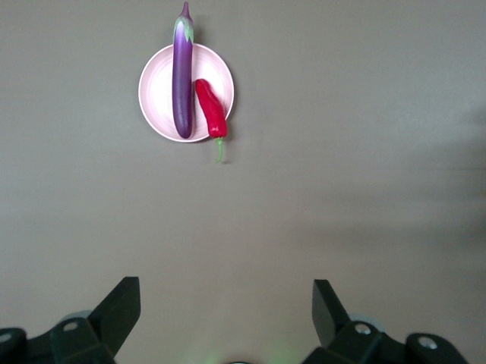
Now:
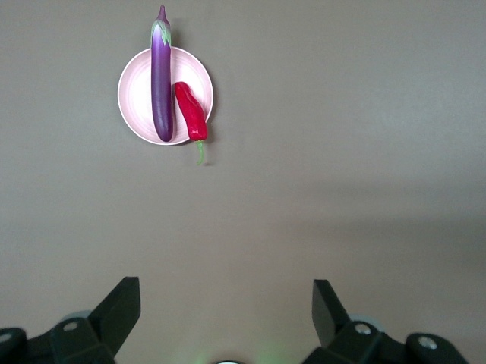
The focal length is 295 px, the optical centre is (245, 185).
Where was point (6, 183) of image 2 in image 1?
[27, 176]
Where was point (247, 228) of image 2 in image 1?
[264, 228]
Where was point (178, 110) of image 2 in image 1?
[198, 107]
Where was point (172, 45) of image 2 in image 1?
[194, 41]
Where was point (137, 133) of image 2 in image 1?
[156, 130]
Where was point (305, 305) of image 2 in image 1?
hidden
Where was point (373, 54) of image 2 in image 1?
[399, 53]
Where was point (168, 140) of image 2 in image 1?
[188, 137]
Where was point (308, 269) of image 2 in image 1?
[325, 272]
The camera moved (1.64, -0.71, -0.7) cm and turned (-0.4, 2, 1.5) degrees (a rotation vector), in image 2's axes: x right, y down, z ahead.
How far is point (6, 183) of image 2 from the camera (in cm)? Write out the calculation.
In image 1: (27, 176)
Lens distortion: small
With the camera's turn undone = (27, 176) rotated by (0.4, -2, -1.5) degrees = (10, 180)
Disparity in x = 10 − 6 = 4 px, too small to triangulate
Depth by eye ≈ 66.8 cm
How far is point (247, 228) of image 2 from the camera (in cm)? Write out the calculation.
In image 1: (264, 228)
Lens distortion: small
With the camera's turn undone = (264, 228) rotated by (0.4, -2, -1.5) degrees = (255, 225)
Disparity in x = 255 − 247 = 8 px, too small to triangulate
Depth by eye ≈ 65.9 cm
